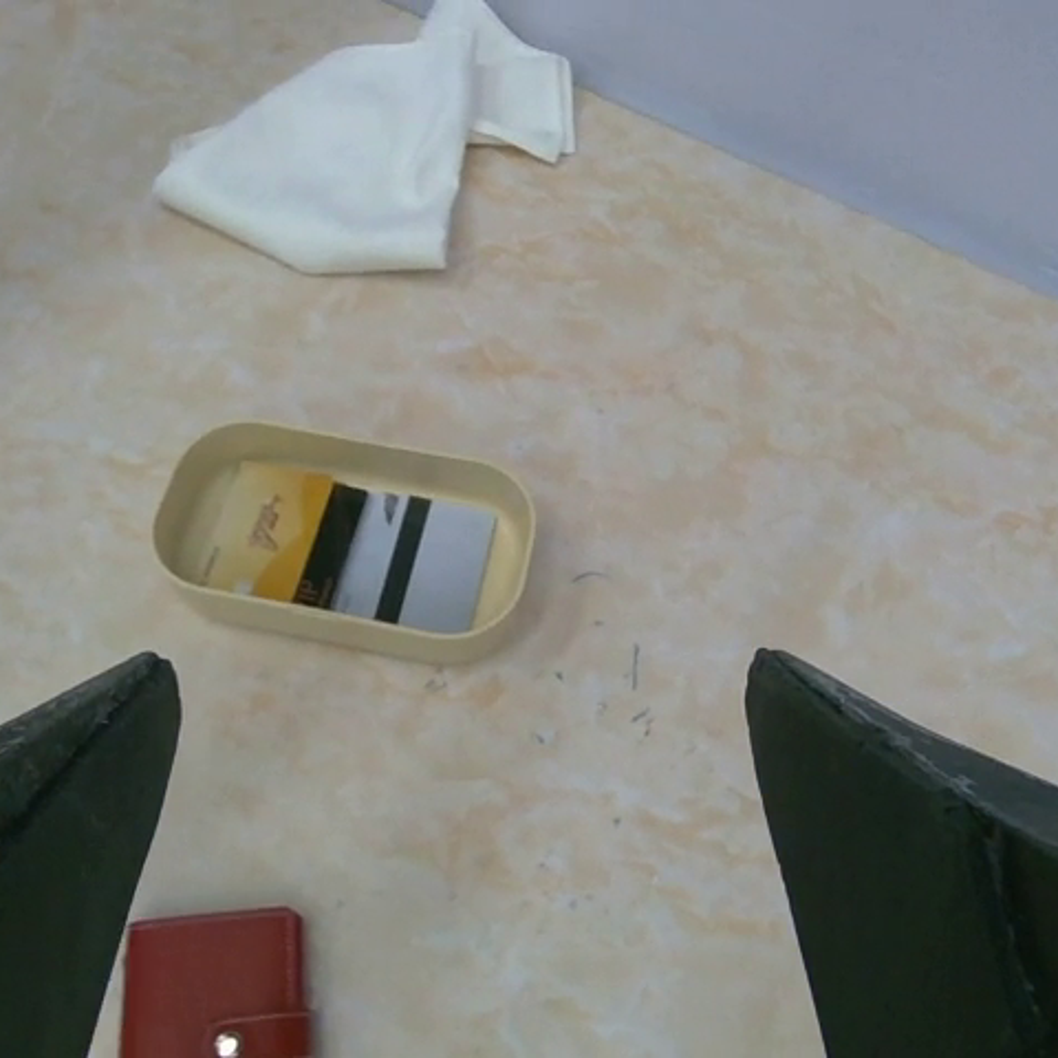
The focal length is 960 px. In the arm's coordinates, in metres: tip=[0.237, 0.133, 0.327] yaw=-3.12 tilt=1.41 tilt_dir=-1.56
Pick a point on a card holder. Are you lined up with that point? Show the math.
Card holder: at (210, 964)
Going straight down, the gripper lands at: (457, 948)
Gap right in the picture ≈ -0.103 m
Gap up in the picture ≈ -0.010 m
Picture right, in the arm's axes = (cos(yaw), sin(yaw)) = (cos(-3.12), sin(-3.12)) = (-1.000, -0.022)
Picture up, in the arm's axes = (-sin(yaw), cos(yaw)) = (0.022, -1.000)
Move = gap right × picture right + gap up × picture up = -0.103 × (-1.000, -0.022) + (-0.010) × (0.022, -1.000) = (0.103, 0.012) m
New position = tip + move = (0.237, 0.133) + (0.103, 0.012) = (0.340, 0.145) m
Distance to move = √(0.103² + 0.012²) = 0.104 m
Lined up (within 0.02 m)? 0.104 ≥ 0.02, so no
